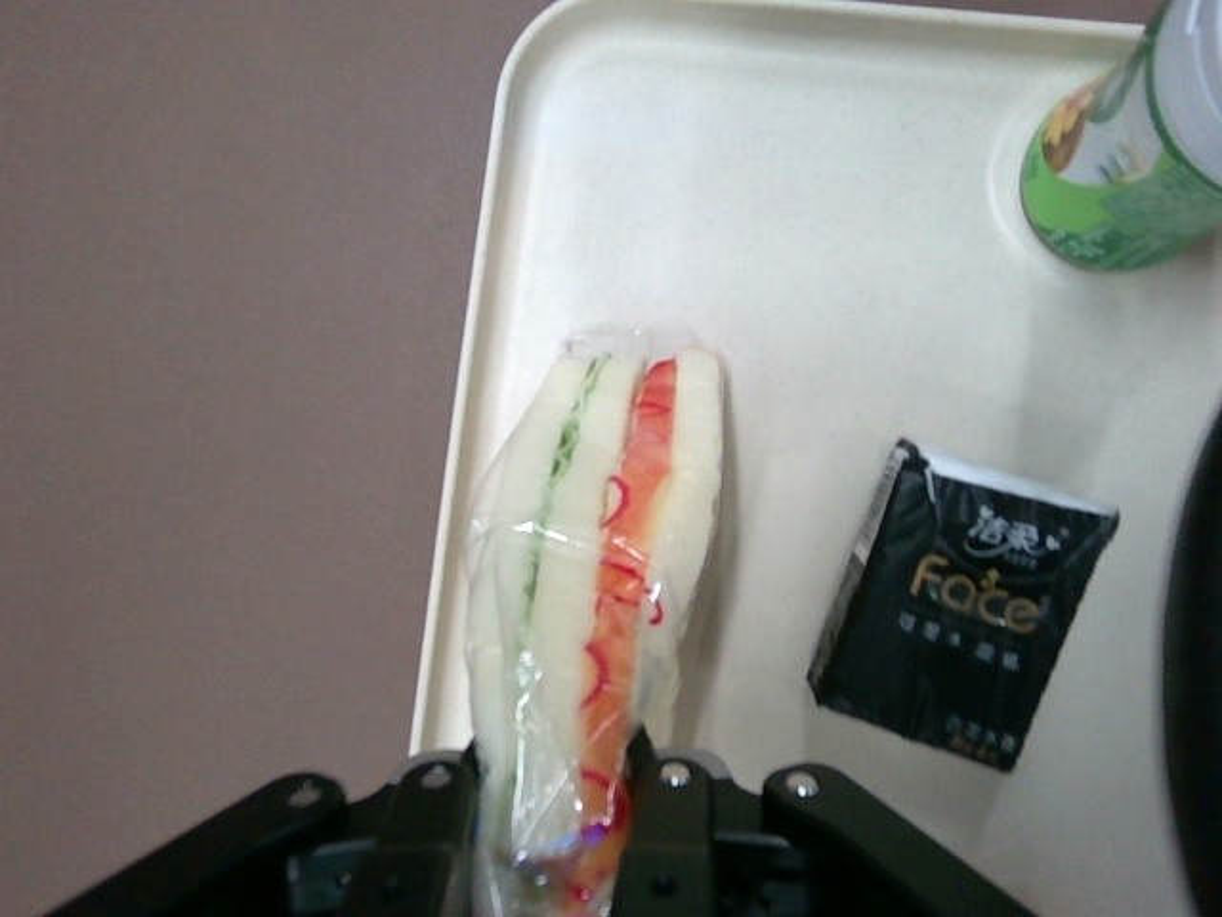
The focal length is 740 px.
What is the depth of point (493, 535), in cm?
15.3
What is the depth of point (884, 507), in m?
0.18
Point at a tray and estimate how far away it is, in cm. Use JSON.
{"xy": [783, 180], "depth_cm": 20.8}
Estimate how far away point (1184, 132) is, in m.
0.13
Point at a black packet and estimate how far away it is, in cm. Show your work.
Position in the image: (974, 558)
Opposite edges: (910, 738), (1008, 477)
Apparent span = sqrt((1008 - 910)^2 + (738 - 477)^2) = 279 px
Physical span: about 7.0 cm
Depth = focal length * physical span / apparent span = 740 * 7.0 / 279 = 18.6 cm
